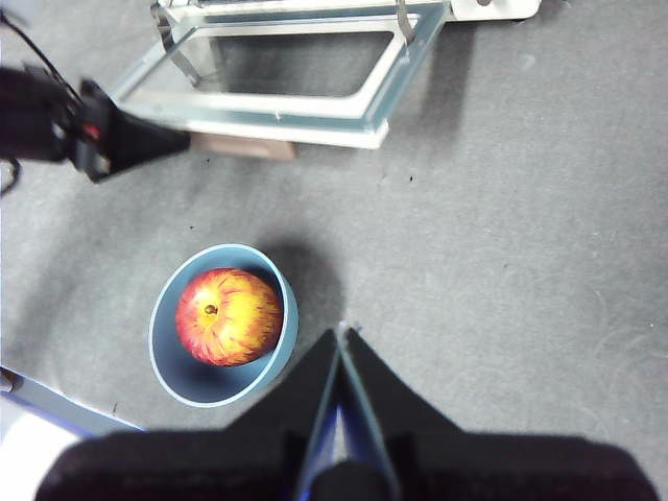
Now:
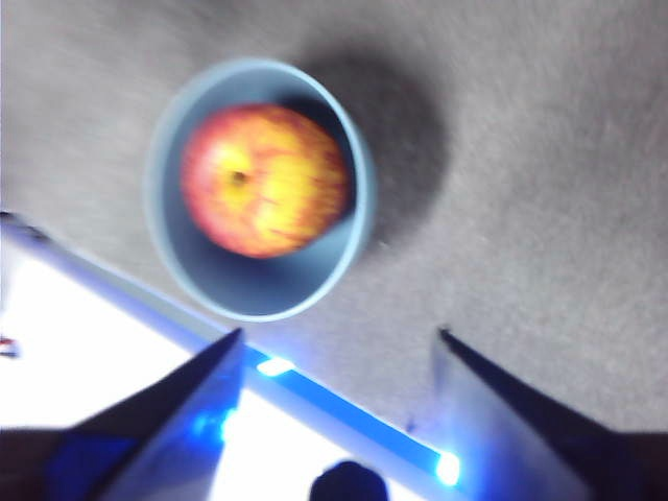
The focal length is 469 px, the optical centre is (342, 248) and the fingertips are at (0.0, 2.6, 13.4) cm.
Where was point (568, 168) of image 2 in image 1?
[409, 299]
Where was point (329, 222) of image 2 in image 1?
[267, 338]
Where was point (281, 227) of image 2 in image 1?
[236, 336]
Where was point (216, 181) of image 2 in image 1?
[197, 311]
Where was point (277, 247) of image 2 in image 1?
[233, 353]
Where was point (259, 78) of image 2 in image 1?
[227, 253]
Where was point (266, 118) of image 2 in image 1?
[231, 273]
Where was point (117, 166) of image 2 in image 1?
[117, 328]
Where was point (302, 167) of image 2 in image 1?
[251, 300]
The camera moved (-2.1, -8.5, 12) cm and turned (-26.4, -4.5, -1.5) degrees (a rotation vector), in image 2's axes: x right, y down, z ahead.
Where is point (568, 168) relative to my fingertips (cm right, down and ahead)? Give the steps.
Match in image 1: (409, 299)
Lens distortion: small
Without the rotation = (409, 299) rotated by (26.4, 4.5, 1.5) degrees = (454, 77)
Shift in x = 454 - 568 = -114 px
Pixels from centre = 454 - 342 = 112 px
Depth = (focal length · move right - pixels from centre · move ahead) / shift = (469 · (-2.1) - 112 · 12) / (-114) = (-984.9 - 1344) / (-114) = -2328.9 / (-114) = 20.4 cm
Right of the camera = (x - centre x) · depth / focal length = (568 - 342) · 20.4 / 469 = 9.8 cm
Down from the camera = (y - centre y) · depth / focal length = (168 - 248) · 20.4 / 469 = -3.5 cm
From the fingertips = (right, down, depth) - fingertips = (9.8, -3.5, 20.4) - (0.0, 2.6, 13.4) = (9.8, -6.1, 7.0) cm
Would closing now pinch that exact spot? no
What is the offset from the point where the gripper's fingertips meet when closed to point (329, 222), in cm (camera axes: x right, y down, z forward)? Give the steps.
Match in image 1: (267, 338)
Lens distortion: small
Without the rotation = (267, 338) rotated by (26.4, 4.5, 1.5) degrees = (304, 116)
Shift in y = 116 - 222 = -106 px
Pixels from centre = 116 - 248 = -132 px
Depth = (focal length · move down - pixels from centre · move ahead) / shift = (469 · (-8.5) - (-132) · 12) / (-106) = (-3986.5 - (-1584)) / (-106) = -2402.5 / (-106) = 22.7 cm
Right of the camera = (x - centre x) · depth / focal length = (329 - 342) · 22.7 / 469 = -0.6 cm
Down from the camera = (y - centre y) · depth / focal length = (222 - 248) · 22.7 / 469 = -1.3 cm
From the fingertips = (right, down, depth) - fingertips = (-0.6, -1.3, 22.7) - (0.0, 2.6, 13.4) = (-0.6, -3.9, 9.3) cm
Would closing now pinch that exact spot? no
